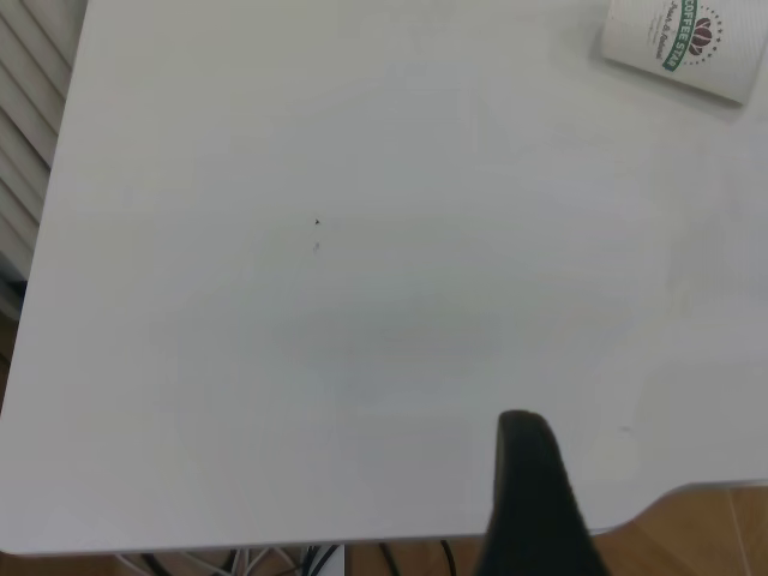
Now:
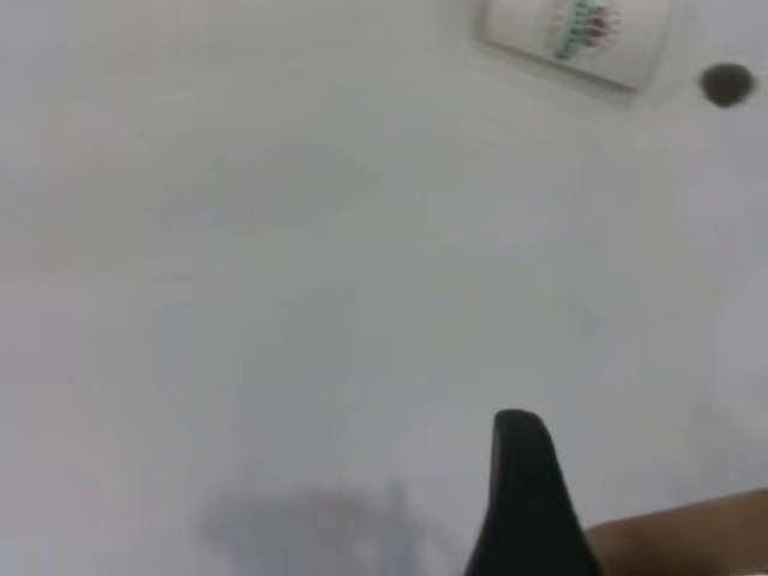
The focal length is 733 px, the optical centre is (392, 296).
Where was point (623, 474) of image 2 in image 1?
[713, 444]
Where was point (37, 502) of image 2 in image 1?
[162, 395]
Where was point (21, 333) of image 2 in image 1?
[173, 258]
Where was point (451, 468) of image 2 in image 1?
[538, 416]
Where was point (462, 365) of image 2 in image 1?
[556, 326]
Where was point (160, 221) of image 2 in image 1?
[300, 182]
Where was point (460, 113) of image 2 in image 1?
[572, 117]
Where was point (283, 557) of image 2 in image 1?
[370, 473]
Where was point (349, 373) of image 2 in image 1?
[449, 321]
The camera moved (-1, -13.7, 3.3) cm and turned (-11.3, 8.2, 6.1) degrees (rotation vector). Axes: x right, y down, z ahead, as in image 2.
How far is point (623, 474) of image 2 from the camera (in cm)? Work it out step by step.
In image 1: (713, 444)
Lens distortion: small
With the camera's turn undone = (713, 444) rotated by (11.3, -8.2, -6.1) degrees = (596, 267)
Disparity in y = 267 − 474 = -207 px
Pixels from centre = 267 − 296 = -29 px
Depth = (focal length × move down − pixels from centre × move ahead) ÷ disparity = (733 × (-13.7) − (-29) × 3.3) ÷ (-207) = (-10042.1 − (-95.7)) ÷ (-207) = -9946.4 ÷ (-207) = 48.1 cm
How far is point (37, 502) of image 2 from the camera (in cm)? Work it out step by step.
In image 1: (162, 395)
Lens distortion: small
With the camera's turn undone = (162, 395) rotated by (11.3, -8.2, -6.1) degrees = (48, 282)
Disparity in y = 282 − 502 = -220 px
Pixels from centre = 282 − 296 = -14 px
Depth = (focal length × move down − pixels from centre × move ahead) ÷ disparity = (733 × (-13.7) − (-14) × 3.3) ÷ (-220) = (-10042.1 − (-46.2)) ÷ (-220) = -9995.9 ÷ (-220) = 45.4 cm
